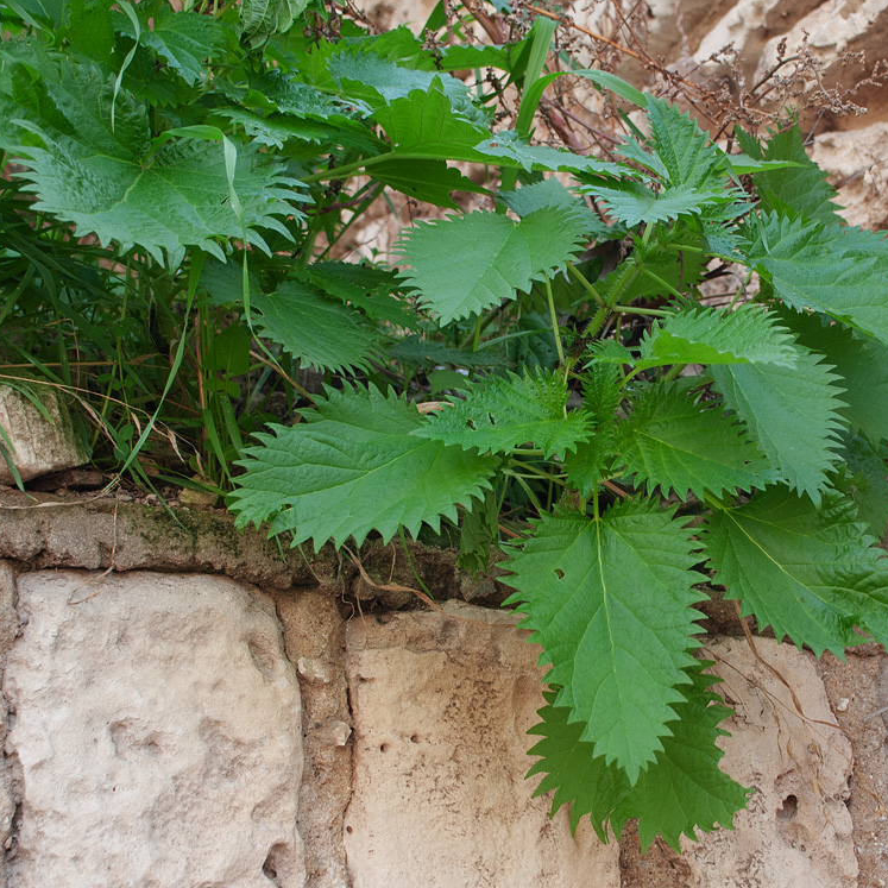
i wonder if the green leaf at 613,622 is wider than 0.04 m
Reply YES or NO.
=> YES
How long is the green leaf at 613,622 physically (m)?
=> around 0.128 m
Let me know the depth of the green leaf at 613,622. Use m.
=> around 0.534 m
